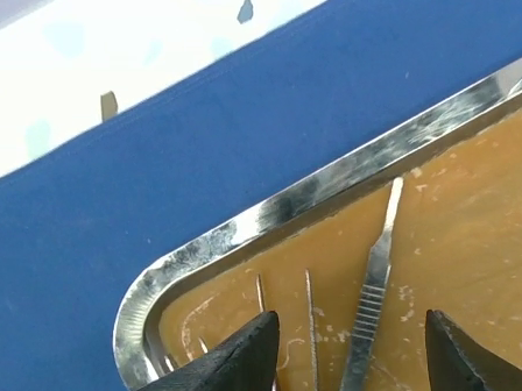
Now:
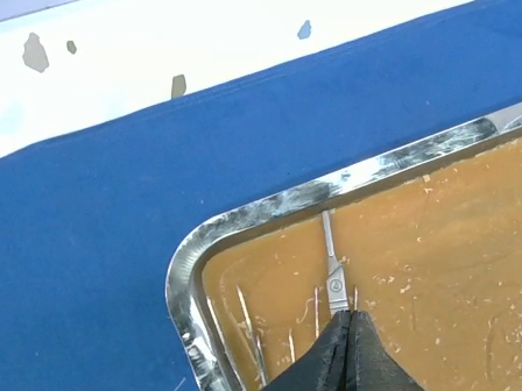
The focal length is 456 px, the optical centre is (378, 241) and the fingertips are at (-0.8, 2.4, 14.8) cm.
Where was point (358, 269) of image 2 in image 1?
[344, 300]
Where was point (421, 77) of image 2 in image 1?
[394, 43]
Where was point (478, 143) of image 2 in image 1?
[477, 117]
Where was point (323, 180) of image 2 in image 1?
[283, 196]
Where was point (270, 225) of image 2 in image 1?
[229, 259]
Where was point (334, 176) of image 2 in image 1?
[297, 188]
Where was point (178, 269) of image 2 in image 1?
[126, 327]
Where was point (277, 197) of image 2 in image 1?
[230, 225]
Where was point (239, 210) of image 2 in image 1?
[187, 247]
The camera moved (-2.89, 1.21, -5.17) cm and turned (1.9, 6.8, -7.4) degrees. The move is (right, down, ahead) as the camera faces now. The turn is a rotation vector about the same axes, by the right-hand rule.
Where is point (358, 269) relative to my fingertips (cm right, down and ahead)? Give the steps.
Match in image 1: (344, 300)
Lens distortion: small
Without the rotation = (344, 300) rotated by (-1.9, -6.8, 7.4) degrees = (280, 308)
Parallax in x = 280 − 358 = -78 px
Pixels from centre = 280 − 378 = -98 px
Depth = (focal length × move right − pixels from centre × move ahead) / parallax = (456 × (-2.89) − (-98) × (-5.17)) / (-78) = (-1317.84 − 506.66) / (-78) = -1824.5 / (-78) = 23.4 cm
Right of the camera = (x − centre x) × depth / focal length = (358 − 378) × 23.4 / 456 = -1.0 cm
Down from the camera = (y − centre y) × depth / focal length = (269 − 241) × 23.4 / 456 = 1.4 cm
From the fingertips = (right, down, depth) − fingertips = (-1.0, 1.4, 23.4) − (-0.8, 2.4, 14.8) = (-0.2, -1.0, 8.6) cm
Between the fingers? no
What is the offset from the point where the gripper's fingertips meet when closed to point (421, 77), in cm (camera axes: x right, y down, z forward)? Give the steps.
Match in image 1: (394, 43)
Lens distortion: small
Without the rotation = (394, 43) rotated by (-1.9, -6.8, 7.4) degrees = (364, 61)
Parallax in x = 364 − 421 = -57 px
Pixels from centre = 364 − 378 = -14 px
Depth = (focal length × move right − pixels from centre × move ahead) / parallax = (456 × (-2.89) − (-14) × (-5.17)) / (-57) = (-1317.84 − 72.38) / (-57) = -1390.22 / (-57) = 24.4 cm
Right of the camera = (x − centre x) × depth / focal length = (421 − 378) × 24.4 / 456 = 2.3 cm
Down from the camera = (y − centre y) × depth / focal length = (77 − 241) × 24.4 / 456 = -8.8 cm
From the fingertips = (right, down, depth) − fingertips = (2.3, -8.8, 24.4) − (-0.8, 2.4, 14.8) = (3.1, -11.2, 9.6) cm
Between the fingers? no
